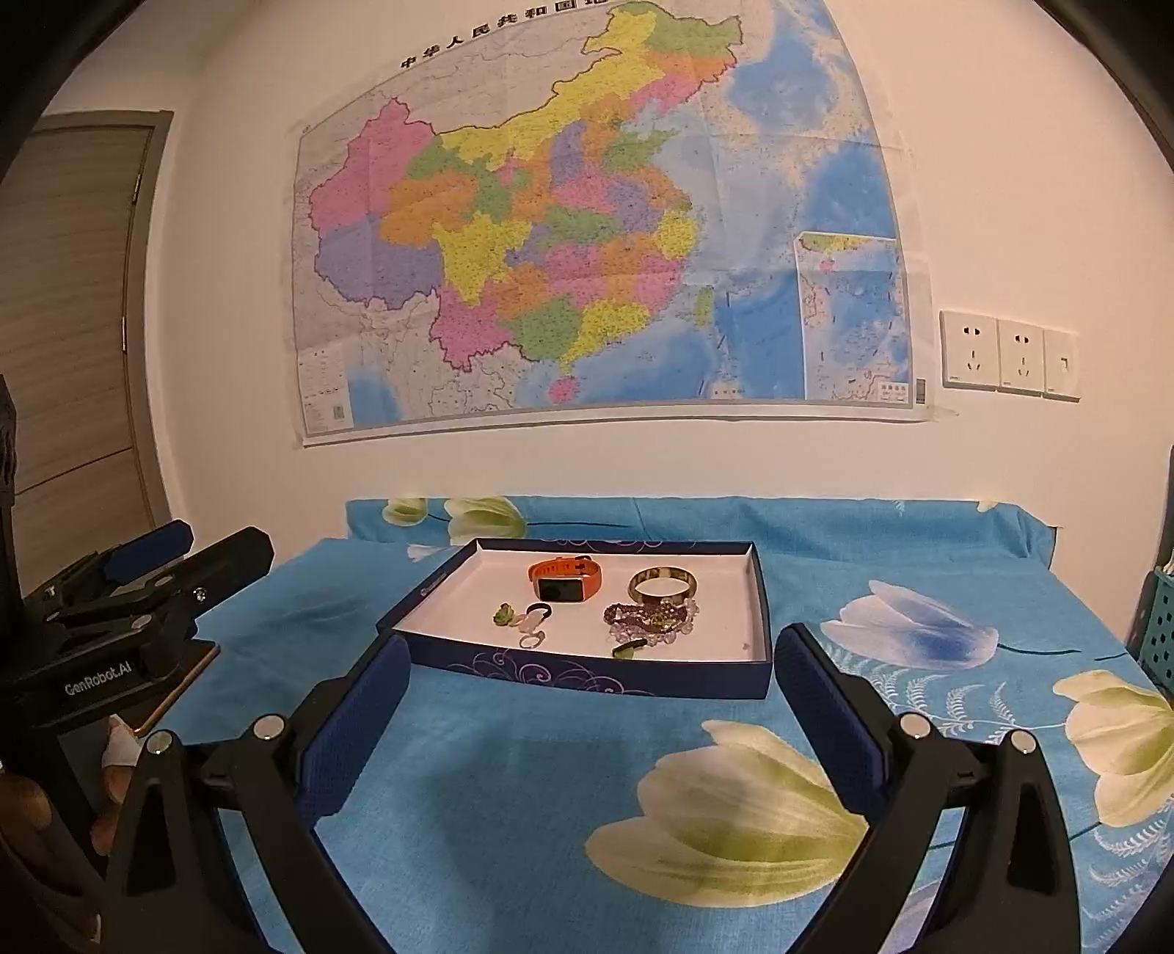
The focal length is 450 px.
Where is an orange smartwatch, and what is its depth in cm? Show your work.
Position in the image: (569, 577)
Edge pixels: (532, 583), (601, 576)
Apparent span = sqrt((601 - 532)^2 + (583 - 576)^2) = 69 px
Actual span ≈ 6.3 cm
Depth = focal length * actual span / apparent span = 450 * 6.3 / 69 = 41.1 cm
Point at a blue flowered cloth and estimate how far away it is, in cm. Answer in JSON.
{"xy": [495, 823], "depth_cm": 19.0}
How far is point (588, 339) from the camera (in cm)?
49.2
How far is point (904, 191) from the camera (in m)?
0.321
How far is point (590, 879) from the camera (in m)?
0.155
